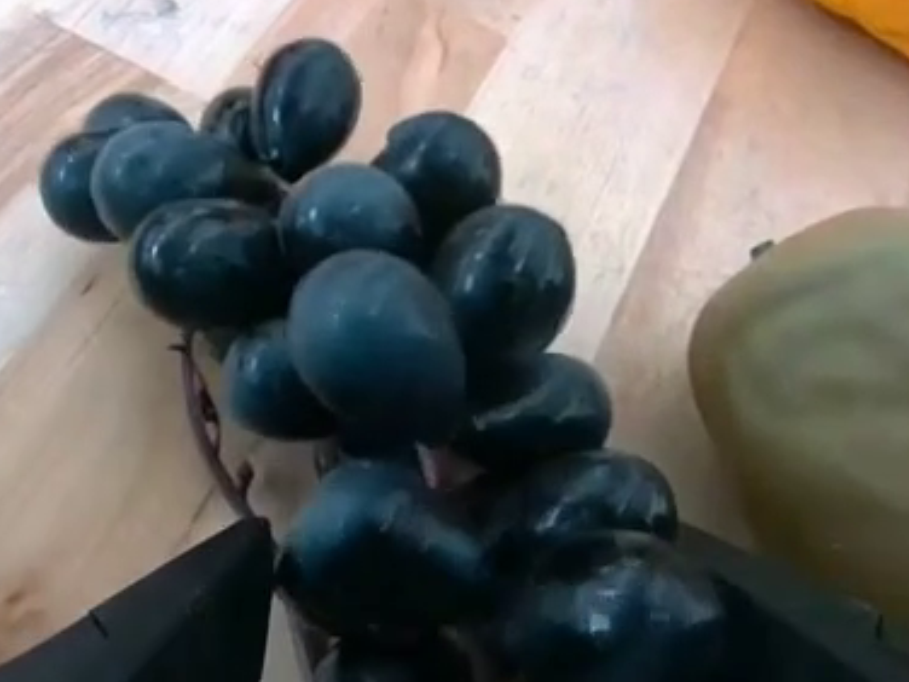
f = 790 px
[request] To avoid a collision with the grapes at pixel (x=380, y=330), should the gripper sidestep left or right?
A. right B. left
[reply] A
[request] If the goal is to widen the gap to the grapes at pixel (x=380, y=330), should the gripper travel up or down in the image?
A. down B. up
[reply] A
